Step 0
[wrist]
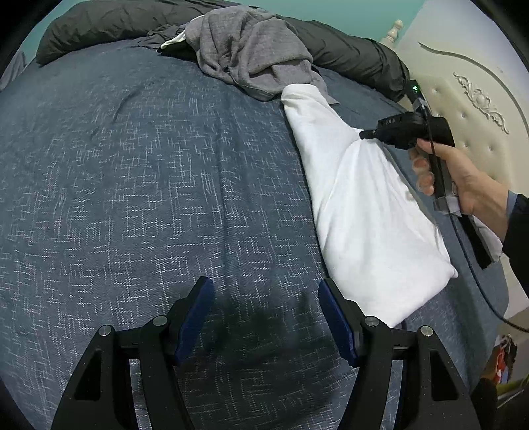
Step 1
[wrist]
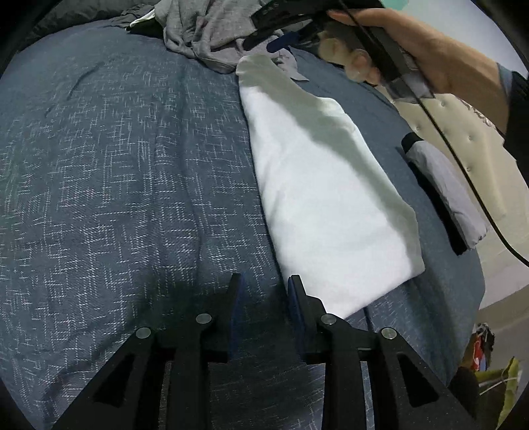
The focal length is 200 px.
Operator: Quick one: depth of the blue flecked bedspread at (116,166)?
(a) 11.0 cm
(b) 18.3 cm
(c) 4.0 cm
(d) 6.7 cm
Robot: a
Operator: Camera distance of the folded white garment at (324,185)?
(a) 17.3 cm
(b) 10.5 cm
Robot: a
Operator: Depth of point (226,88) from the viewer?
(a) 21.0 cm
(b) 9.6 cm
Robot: a
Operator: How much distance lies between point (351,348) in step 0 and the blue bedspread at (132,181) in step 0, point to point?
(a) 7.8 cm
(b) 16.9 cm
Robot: b
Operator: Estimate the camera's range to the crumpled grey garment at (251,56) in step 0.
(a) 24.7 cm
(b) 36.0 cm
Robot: a
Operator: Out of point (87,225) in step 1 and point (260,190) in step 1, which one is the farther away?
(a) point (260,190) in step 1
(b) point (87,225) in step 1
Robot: a
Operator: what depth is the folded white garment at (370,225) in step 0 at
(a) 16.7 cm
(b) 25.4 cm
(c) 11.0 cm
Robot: a
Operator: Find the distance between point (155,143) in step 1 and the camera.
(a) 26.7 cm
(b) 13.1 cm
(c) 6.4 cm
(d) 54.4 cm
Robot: b
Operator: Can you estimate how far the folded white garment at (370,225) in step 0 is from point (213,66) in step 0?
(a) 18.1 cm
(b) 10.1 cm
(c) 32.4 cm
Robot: c
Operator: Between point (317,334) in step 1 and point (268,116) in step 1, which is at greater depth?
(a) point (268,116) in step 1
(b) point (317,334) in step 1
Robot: a
